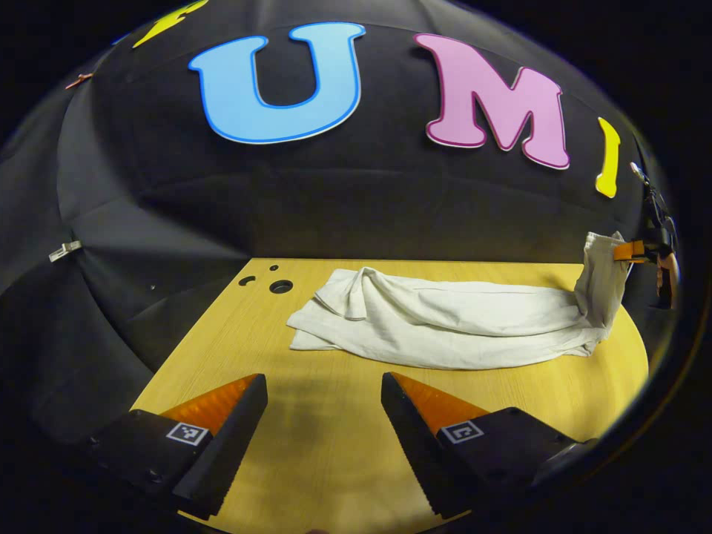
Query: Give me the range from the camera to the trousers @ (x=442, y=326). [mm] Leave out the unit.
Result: 382
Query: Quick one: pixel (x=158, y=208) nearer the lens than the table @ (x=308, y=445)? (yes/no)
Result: No
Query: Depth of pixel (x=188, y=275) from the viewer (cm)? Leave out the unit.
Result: 56.0
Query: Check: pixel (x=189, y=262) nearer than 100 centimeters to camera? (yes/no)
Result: Yes
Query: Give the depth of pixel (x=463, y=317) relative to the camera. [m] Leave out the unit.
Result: 0.399
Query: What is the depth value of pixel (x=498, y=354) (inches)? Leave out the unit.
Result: 12.5
